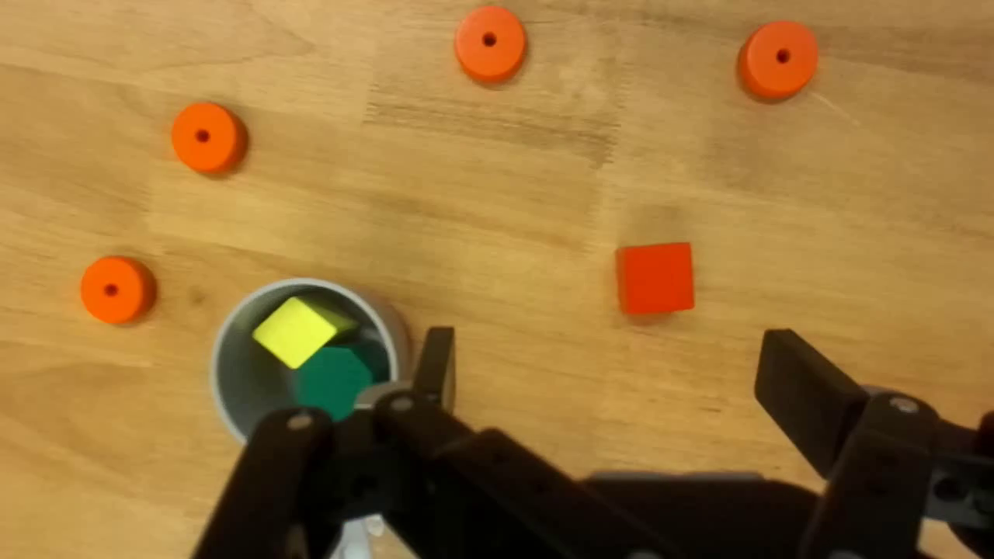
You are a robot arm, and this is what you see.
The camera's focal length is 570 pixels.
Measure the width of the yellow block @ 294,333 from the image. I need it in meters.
0.03 m
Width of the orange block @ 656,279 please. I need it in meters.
0.04 m
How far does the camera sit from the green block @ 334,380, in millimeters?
272 mm
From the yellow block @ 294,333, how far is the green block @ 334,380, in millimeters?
30 mm
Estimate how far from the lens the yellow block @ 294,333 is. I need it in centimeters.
27 cm
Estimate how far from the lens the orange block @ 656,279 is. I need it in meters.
0.28 m
